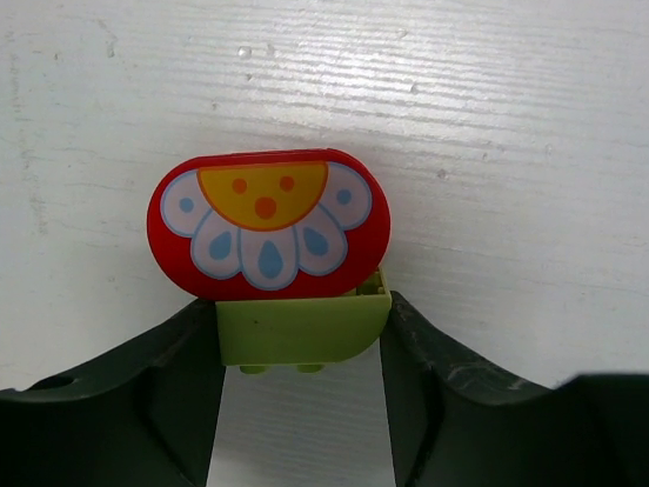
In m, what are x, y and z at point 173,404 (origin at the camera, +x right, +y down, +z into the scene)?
(-0.031, 0.033, 0.093)

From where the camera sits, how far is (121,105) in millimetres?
145

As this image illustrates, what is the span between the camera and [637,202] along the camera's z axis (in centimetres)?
14.5

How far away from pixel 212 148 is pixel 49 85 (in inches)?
2.17

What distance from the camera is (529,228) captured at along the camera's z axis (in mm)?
148

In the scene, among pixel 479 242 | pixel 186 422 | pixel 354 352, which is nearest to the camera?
pixel 186 422

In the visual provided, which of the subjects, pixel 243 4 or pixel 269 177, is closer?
pixel 269 177

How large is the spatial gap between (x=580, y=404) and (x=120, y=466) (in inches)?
2.53

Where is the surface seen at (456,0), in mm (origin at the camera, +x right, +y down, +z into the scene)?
(39, -71, 135)

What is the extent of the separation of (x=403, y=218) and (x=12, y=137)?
0.427ft

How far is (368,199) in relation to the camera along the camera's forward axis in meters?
0.117

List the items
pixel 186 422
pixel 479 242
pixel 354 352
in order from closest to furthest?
pixel 186 422, pixel 354 352, pixel 479 242

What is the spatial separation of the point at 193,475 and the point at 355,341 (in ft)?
0.171

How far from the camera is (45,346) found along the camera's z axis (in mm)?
163

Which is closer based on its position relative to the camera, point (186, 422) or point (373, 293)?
point (186, 422)

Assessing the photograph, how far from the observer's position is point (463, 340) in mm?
156

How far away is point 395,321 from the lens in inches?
4.65

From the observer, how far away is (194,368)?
0.353ft

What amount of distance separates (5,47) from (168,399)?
127 mm

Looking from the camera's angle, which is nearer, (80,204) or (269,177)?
(269,177)

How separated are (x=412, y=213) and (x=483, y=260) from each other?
28 mm

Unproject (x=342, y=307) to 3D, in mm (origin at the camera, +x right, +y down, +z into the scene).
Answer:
(5, 17, 123)

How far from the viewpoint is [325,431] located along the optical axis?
0.165 m
